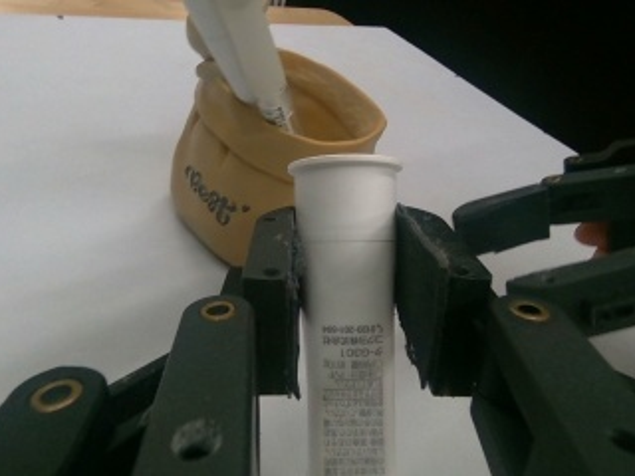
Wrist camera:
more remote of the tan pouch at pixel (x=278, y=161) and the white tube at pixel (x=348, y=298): The tan pouch
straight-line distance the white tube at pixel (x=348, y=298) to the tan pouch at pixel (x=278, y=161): 2.9 inches
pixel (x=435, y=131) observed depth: 15.2 inches
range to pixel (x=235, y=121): 6.1 inches
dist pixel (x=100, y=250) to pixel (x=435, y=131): 11.8 inches
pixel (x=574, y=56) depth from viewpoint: 34.5 inches
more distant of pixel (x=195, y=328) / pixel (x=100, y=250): Pixel (x=100, y=250)
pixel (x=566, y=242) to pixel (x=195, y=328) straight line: 12.6 inches
